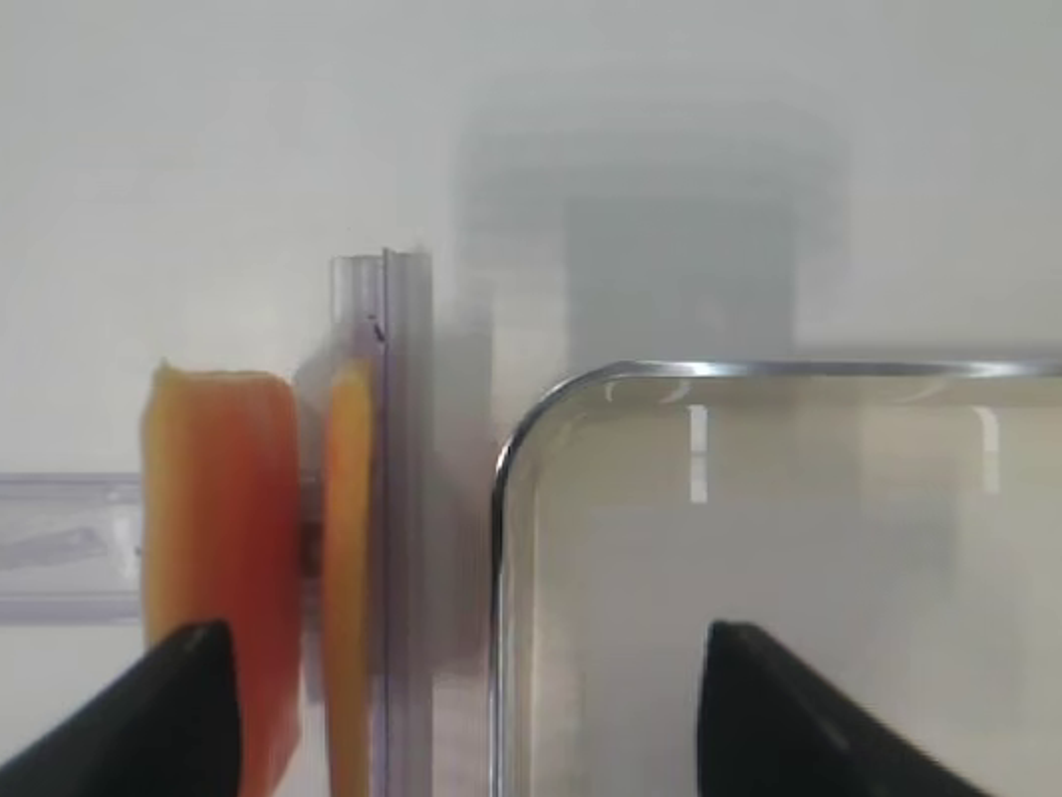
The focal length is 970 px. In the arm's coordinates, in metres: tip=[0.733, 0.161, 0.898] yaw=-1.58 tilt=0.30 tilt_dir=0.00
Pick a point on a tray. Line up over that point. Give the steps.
Tray: at (511, 600)
Spot straight below the gripper: (465, 521)
Error right in the picture ~ 0.010 m
Error up in the picture ~ -0.018 m
Picture right, in the arm's axes = (cos(yaw), sin(yaw)) = (cos(-1.58), sin(-1.58)) = (-0.009, -1.000)
Picture up, in the arm's axes = (-sin(yaw), cos(yaw)) = (1.000, -0.009)
Move = error right * picture right + error up * picture up = 0.010 * (-0.009, -1.000) + (-0.018) * (1.000, -0.009) = (-0.018, -0.010) m
Goal = tip + move = (0.733, 0.161) + (-0.018, -0.010) = (0.715, 0.151) m
Distance to move = sqrt((-0.018)**2 + (-0.010)**2) = 0.021 m
Lined up before moving (within 0.02 m)? 0.021 >= 0.02, so no
